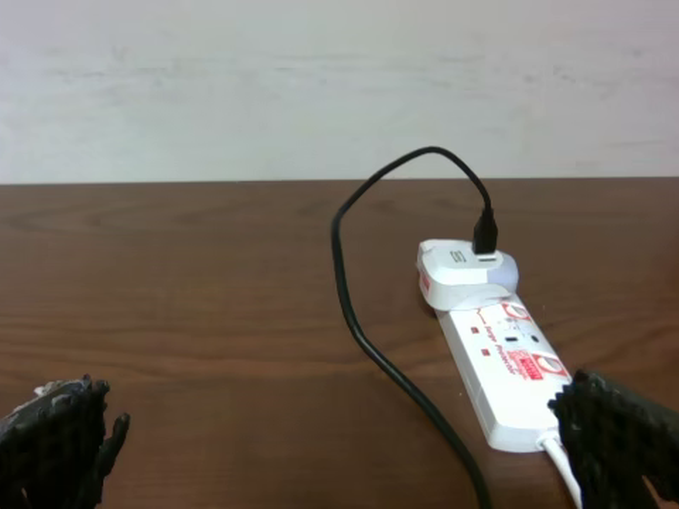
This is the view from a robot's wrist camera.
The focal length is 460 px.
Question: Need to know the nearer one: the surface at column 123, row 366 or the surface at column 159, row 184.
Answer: The surface at column 123, row 366.

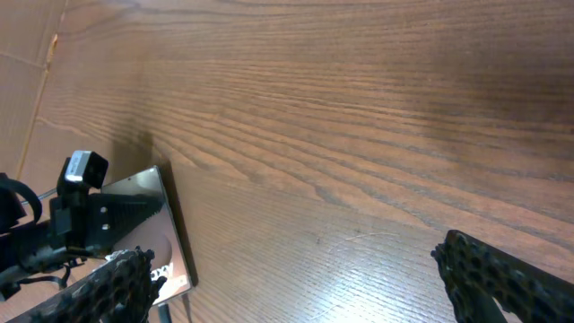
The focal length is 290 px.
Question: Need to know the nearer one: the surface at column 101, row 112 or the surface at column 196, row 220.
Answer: The surface at column 196, row 220.

